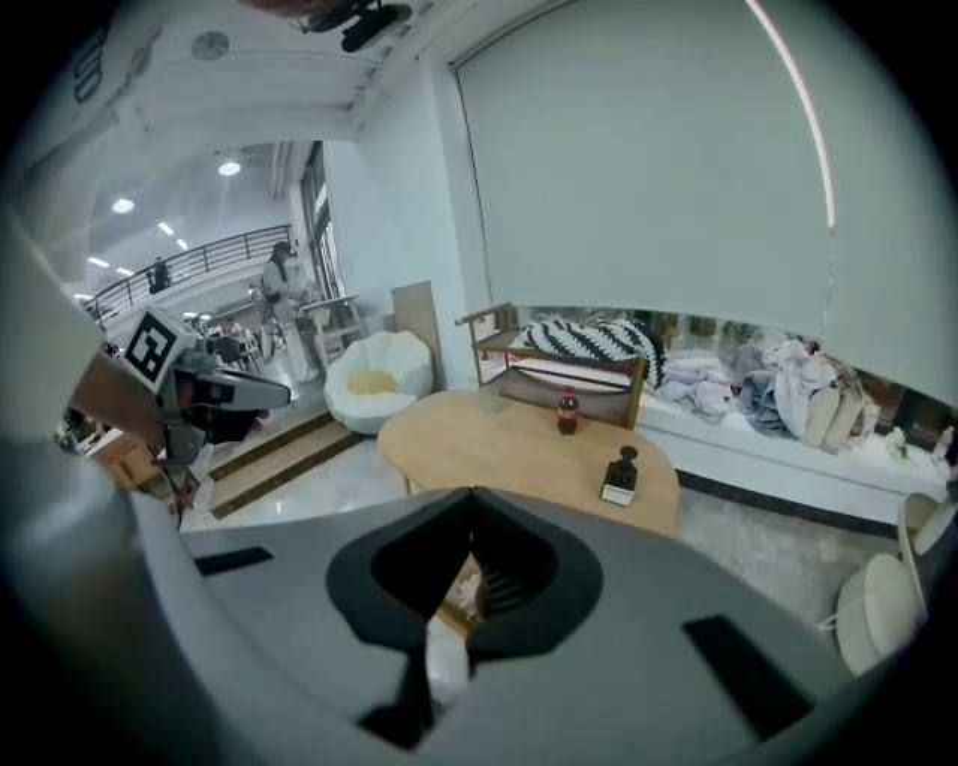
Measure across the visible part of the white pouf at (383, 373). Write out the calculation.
Physical size: about 86.4 cm
Edges: (331, 413), (423, 343)
Apparent size = sqrt((423 - 331)^2 + (413 - 343)^2) = 116 px
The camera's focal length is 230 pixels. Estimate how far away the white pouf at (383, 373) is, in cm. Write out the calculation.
Depth = focal length * physical size / apparent size = 230 * 86.4 / 116 = 171.3 cm
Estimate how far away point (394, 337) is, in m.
1.871
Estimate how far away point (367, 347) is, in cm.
186.3
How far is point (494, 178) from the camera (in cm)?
107.9
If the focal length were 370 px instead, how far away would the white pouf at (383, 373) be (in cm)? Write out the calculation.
Depth = focal length * physical size / apparent size = 370 * 86.4 / 116 = 275.6 cm
